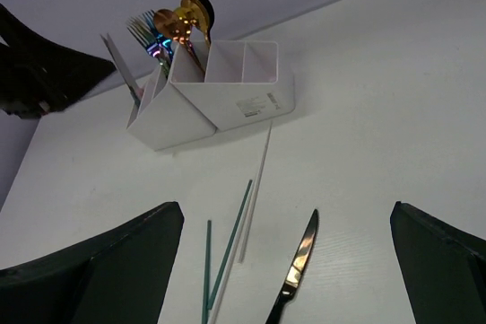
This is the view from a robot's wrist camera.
Sweeping upward from the bottom border of the picture, would the dark knife at pixel [298, 267] be reached after the white stick at pixel [257, 180]? -> no
In the camera's view, shifting the gripper which way, right or left, would widen the sideways gap to the thin teal chopstick at pixel [229, 243]? -> right
In OpenGL-style texture coordinates with v = 0 at the bottom of the image, which has the greater v, the white stick at pixel [257, 180] or the thin teal chopstick at pixel [229, 243]? -> the white stick
